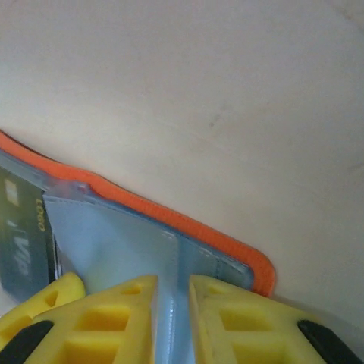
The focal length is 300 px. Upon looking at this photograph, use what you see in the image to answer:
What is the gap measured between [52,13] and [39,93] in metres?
0.030

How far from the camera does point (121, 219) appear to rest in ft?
0.326

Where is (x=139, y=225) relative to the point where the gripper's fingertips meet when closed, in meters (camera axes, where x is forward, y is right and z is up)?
(0.003, -0.012, 0.019)

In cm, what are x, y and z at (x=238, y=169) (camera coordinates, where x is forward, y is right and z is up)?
(7.6, 1.4, 0.3)

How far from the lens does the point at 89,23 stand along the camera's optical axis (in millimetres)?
90

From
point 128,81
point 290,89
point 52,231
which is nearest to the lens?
point 290,89

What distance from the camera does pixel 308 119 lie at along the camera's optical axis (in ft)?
0.208

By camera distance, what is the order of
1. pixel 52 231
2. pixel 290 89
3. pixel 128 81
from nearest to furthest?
pixel 290 89 → pixel 128 81 → pixel 52 231

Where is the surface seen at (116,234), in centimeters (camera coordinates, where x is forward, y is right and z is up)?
(10.3, -2.3, -1.8)

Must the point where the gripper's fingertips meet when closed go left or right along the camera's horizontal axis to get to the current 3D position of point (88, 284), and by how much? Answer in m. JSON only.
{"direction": "left", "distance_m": 0.037}

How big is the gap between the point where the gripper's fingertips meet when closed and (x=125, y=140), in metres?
0.050

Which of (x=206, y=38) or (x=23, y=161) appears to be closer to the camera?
(x=206, y=38)

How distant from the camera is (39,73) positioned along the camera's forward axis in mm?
111

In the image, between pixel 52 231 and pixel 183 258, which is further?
pixel 52 231

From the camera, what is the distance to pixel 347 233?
6.6 cm

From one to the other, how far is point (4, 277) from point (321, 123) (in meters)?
0.190

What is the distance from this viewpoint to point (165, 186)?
0.302 ft

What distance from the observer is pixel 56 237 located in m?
0.122

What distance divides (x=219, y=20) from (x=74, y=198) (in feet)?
0.249

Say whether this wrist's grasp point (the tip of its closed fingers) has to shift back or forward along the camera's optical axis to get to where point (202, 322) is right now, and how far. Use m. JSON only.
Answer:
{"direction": "back", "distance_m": 0.029}

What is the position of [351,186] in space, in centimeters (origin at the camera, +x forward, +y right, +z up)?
(6.3, 3.5, -0.1)

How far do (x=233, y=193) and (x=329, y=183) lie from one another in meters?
0.023

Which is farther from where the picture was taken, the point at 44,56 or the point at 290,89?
the point at 44,56

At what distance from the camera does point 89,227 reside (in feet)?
0.357

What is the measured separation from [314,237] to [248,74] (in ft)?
0.133

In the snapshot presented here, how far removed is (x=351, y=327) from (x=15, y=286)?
171mm

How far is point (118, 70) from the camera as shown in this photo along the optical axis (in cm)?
8.9
